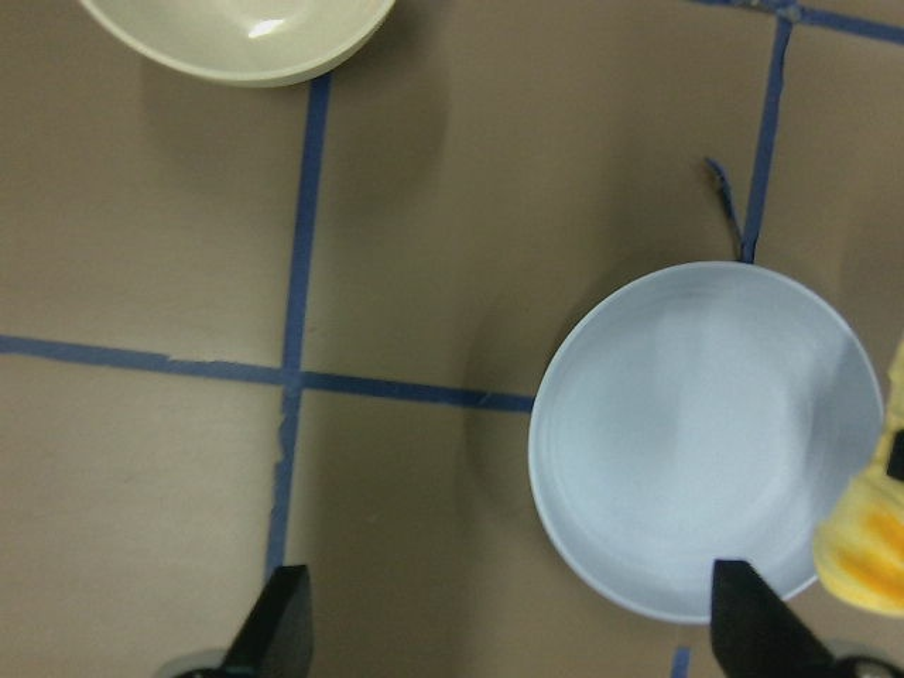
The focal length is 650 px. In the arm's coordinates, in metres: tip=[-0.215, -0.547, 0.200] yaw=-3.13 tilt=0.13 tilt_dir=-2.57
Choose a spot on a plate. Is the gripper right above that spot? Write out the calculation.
Plate: at (705, 439)
Where the gripper would land: (442, 430)
Error right in the picture ≈ 0.150 m
Error up in the picture ≈ -0.012 m
Picture right, in the arm's axes = (cos(yaw), sin(yaw)) = (cos(-3.13), sin(-3.13)) = (-1.000, -0.012)
Picture up, in the arm's axes = (-sin(yaw), cos(yaw)) = (0.012, -1.000)
Move = error right × picture right + error up × picture up = 0.150 × (-1.000, -0.012) + (-0.012) × (0.012, -1.000) = (-0.150, 0.010) m
Target = tip + move = (-0.215, -0.547) + (-0.150, 0.010) = (-0.365, -0.537) m
Length of the move = √((-0.150)² + 0.010²) = 0.150 m
Lined up (within 0.02 m)? 0.150 ≥ 0.02, so no
